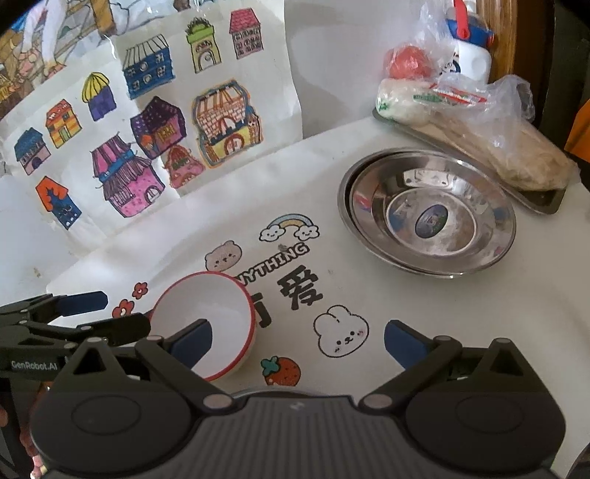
- What's the camera depth reading for point [343, 244]? Roughly is fine. Tell me briefly.
- That's 245 mm.
- Now find how far point [71, 263] is from point [281, 262]. Roughly is fine. Tell me briefly.
- That's roughly 319 mm.
- I want to know how far point [71, 263] is from the camera. Roughly is fine. Tell me briefly.
- 296 mm, roughly.
- distance camera point [501, 207]
Roughly is fine. Tell me briefly.
- Maybe 198 mm.
- Estimate the distance from the camera to point [408, 181]. Roughly is fine. Tell me briefly.
- That's 258 mm.
- Distance between point [501, 207] and point [195, 213] please
Roughly is fine. Tell me briefly.
- Close to 329 mm.
- What is the depth value of point [281, 262]? Roughly is fine. Tell me briefly.
- Point [281, 262] sits about 245 mm away.
- Next, the distance between point [414, 236] and point [408, 181]. Roughly is fine. Tell me briefly.
- About 70 mm, straight-line.
